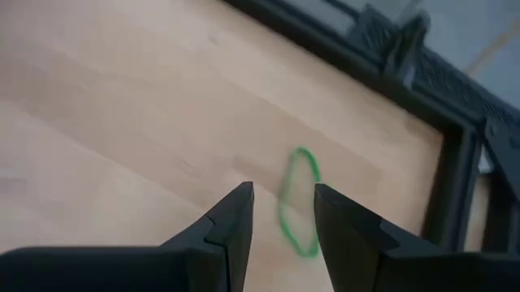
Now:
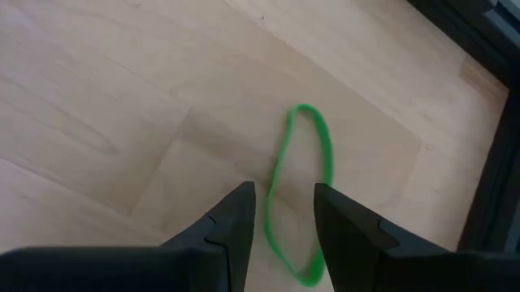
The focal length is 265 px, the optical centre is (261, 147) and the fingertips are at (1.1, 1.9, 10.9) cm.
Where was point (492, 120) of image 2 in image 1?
[433, 154]
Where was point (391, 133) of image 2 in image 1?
[359, 164]
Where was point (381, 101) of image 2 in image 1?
[350, 145]
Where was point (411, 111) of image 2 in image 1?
[372, 150]
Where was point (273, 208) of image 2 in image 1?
[287, 212]
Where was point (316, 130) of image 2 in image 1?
[309, 163]
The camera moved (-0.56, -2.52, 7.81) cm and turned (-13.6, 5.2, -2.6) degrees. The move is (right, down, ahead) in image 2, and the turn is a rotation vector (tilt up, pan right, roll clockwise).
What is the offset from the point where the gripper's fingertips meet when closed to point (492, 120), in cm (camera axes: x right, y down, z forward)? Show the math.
In image 1: (433, 154)
Lens distortion: small
Without the rotation = (433, 154) rotated by (13.6, -5.2, 2.6) degrees = (404, 99)
Shift in x = 404 - 492 = -88 px
Pixels from centre = 404 - 261 = 143 px
Depth = (focal length * move right - pixels from centre * move ahead) / shift = (265 * (-0.56) - 143 * 7.81) / (-88) = (-148.4 - 1116.83) / (-88) = -1265.23 / (-88) = 14.4 cm
Right of the camera ~ 12.7 cm
Down from the camera ~ -1.5 cm
From the fingertips = (right, down, depth) - fingertips = (12.7, -1.5, 14.4) - (1.1, 1.9, 10.9) = (11.6, -3.4, 3.5) cm
Between the fingers? no
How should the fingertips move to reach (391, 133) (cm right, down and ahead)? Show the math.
In image 1: (359, 164)
Lens distortion: small
Without the rotation = (359, 164) rotated by (13.6, -5.2, 2.6) degrees = (334, 105)
Shift in x = 334 - 391 = -57 px
Pixels from centre = 334 - 261 = 73 px
Depth = (focal length * move right - pixels from centre * move ahead) / shift = (265 * (-0.56) - 73 * 7.81) / (-57) = (-148.4 - 570.13) / (-57) = -718.53 / (-57) = 12.6 cm
Right of the camera = (x - centre x) * depth / focal length = (391 - 261) * 12.6 / 265 = 6.2 cm
Down from the camera = (y - centre y) * depth / focal length = (133 - 147) * 12.6 / 265 = -0.7 cm
From the fingertips = (right, down, depth) - fingertips = (6.2, -0.7, 12.6) - (1.1, 1.9, 10.9) = (5.1, -2.6, 1.7) cm
Between the fingers? no
